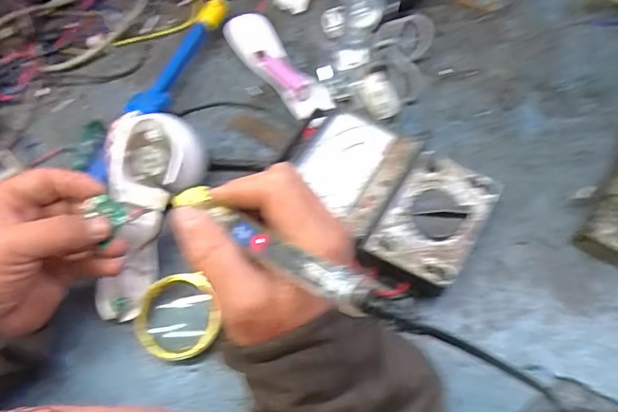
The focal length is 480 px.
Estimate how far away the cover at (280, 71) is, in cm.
49.7
